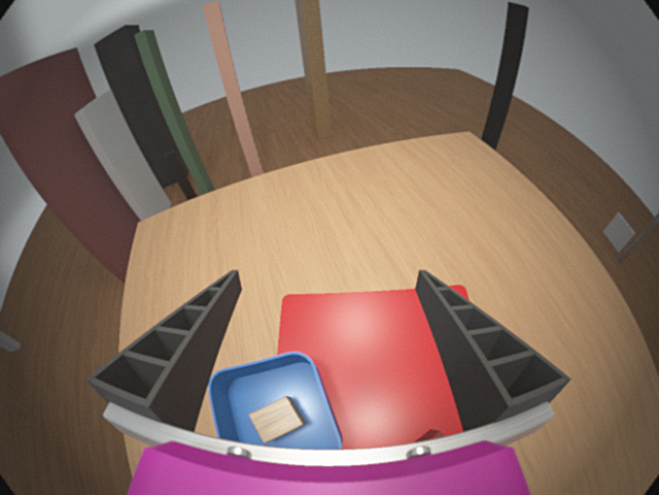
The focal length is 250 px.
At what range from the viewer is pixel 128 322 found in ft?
1.171

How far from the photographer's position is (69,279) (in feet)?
4.261

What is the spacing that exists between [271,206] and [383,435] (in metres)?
0.455

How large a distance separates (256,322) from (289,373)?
0.314 feet

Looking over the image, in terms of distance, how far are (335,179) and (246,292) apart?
0.311 m

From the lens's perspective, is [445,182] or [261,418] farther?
[445,182]

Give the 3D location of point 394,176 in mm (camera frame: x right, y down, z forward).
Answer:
(149, -161, 538)

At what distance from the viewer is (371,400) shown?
27.6 centimetres

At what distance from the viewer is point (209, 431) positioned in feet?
0.826

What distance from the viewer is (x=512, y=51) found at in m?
1.019

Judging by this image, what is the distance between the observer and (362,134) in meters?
2.024

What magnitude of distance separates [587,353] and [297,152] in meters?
2.061

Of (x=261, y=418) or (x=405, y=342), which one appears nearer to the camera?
(x=261, y=418)

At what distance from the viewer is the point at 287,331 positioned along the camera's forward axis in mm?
343

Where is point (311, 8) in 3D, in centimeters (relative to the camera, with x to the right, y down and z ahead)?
(-12.3, -162.4, 113.7)

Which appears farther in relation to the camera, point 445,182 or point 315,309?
point 445,182

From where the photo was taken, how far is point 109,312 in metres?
1.115
